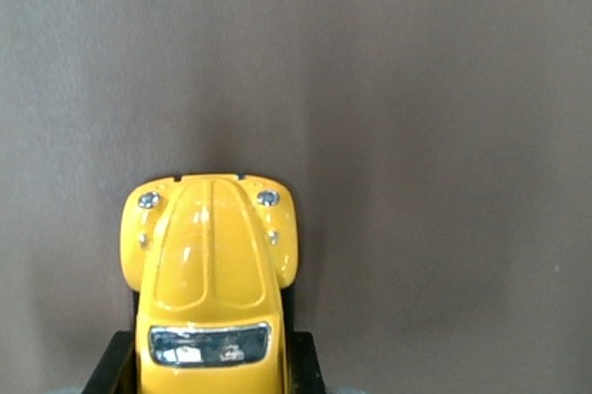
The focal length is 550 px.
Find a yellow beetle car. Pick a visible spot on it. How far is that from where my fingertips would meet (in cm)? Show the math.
Where the fingertips would meet: pixel (211, 361), depth ≈ 16.4 cm
Yellow beetle car: pixel (208, 239), depth ≈ 13.9 cm
Forward = object depth − fingertip depth = 13.9 − 16.4 = -2.5 cm
Right of the fingertips ≈ 0.1 cm
Down from the fingertips ≈ -4.0 cm
Straight-line distance = √(forward² + right² + down²) = √((-2.5)² + 0.1² + (-4.0)²) = 4.7 cm
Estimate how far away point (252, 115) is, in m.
0.161
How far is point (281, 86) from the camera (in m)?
0.160
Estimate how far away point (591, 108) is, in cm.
16.8
